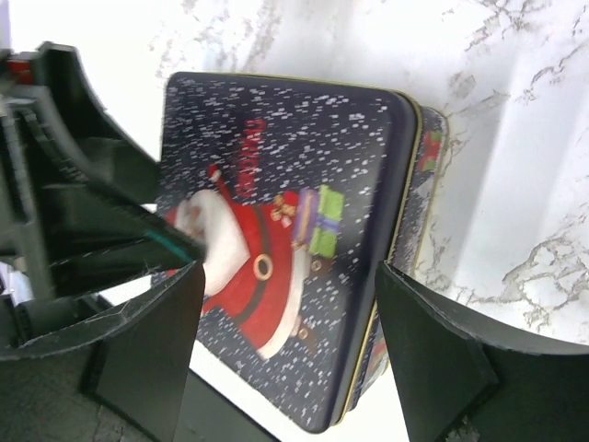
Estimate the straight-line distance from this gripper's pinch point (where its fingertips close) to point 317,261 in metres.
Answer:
0.022

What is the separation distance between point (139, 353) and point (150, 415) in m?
0.020

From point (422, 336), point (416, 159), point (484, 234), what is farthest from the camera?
point (484, 234)

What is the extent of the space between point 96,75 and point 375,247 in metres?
0.403

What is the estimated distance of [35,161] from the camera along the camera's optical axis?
0.147 metres

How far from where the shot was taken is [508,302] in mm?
181

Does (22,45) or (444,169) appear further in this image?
(22,45)

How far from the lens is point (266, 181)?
0.596 ft

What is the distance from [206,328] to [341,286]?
107mm

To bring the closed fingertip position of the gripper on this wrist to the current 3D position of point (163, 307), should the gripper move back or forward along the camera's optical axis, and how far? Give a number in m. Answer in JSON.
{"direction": "back", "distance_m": 0.047}

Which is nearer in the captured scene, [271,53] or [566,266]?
[566,266]

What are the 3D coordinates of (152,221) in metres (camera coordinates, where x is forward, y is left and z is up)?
(0.192, 0.075, 0.000)

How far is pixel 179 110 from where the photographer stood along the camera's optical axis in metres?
0.222

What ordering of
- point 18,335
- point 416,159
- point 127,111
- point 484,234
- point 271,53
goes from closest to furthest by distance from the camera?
1. point 416,159
2. point 484,234
3. point 271,53
4. point 127,111
5. point 18,335

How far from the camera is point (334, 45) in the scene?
0.223 meters

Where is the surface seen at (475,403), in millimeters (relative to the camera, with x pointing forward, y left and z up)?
(68, -35, -35)

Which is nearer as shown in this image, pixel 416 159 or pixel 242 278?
pixel 416 159

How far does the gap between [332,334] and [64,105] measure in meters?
0.208

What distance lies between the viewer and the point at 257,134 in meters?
0.183

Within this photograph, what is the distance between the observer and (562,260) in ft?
0.543

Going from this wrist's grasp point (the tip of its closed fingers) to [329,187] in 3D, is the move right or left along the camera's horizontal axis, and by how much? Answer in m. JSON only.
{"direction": "right", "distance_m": 0.018}

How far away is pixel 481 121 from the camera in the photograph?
17.9 centimetres

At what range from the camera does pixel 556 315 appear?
170 mm

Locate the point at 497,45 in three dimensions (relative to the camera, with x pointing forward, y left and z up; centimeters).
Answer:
(17.1, -9.8, 8.5)

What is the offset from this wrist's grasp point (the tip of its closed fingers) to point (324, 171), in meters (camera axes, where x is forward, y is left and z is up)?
(0.012, -0.016, 0.043)

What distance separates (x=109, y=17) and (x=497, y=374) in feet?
1.501

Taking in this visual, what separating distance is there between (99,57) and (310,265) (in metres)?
0.377
